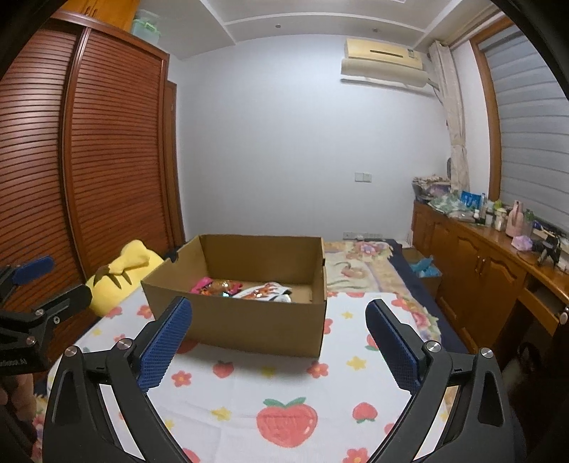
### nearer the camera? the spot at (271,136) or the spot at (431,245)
Closer: the spot at (431,245)

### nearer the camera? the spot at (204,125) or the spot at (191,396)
Closer: the spot at (191,396)

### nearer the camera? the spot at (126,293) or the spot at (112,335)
Closer: the spot at (112,335)

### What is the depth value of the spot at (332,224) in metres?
Around 2.22 m.

